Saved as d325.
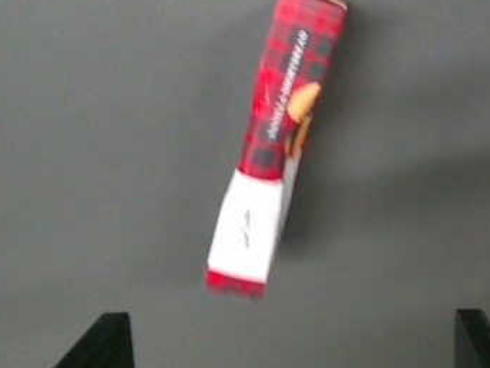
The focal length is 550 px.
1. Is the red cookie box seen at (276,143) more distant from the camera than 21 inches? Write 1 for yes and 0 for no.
0
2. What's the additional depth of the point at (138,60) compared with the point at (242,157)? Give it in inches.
3.8 inches
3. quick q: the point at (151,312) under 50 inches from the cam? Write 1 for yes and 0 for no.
1
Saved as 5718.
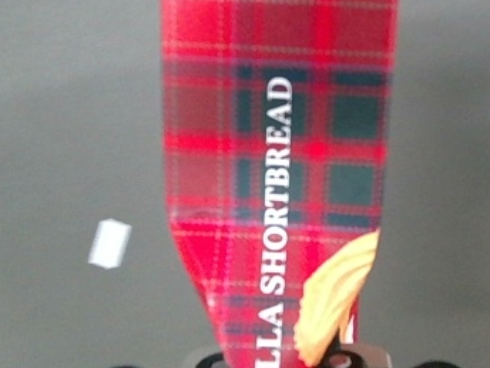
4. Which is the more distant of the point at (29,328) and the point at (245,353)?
the point at (29,328)
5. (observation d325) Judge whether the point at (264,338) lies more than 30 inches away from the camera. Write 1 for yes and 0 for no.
0
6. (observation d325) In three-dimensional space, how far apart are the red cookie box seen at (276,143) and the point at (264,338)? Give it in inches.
9.5 inches
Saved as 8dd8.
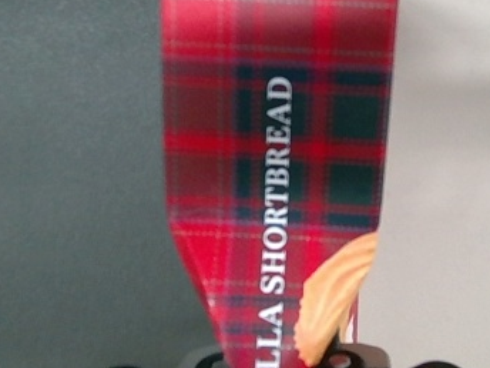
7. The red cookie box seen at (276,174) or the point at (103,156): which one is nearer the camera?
the red cookie box seen at (276,174)
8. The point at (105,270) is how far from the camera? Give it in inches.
10.2 inches
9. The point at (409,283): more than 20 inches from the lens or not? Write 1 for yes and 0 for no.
0
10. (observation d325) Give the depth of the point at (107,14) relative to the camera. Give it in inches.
17.4 inches
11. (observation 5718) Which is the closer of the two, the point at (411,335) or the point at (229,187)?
the point at (229,187)
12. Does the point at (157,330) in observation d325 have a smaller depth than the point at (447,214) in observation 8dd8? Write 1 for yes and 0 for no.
0
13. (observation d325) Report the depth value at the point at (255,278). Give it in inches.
15.2 inches
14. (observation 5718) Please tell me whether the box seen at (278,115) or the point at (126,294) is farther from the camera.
the point at (126,294)
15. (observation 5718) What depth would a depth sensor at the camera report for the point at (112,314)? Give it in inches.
18.1 inches
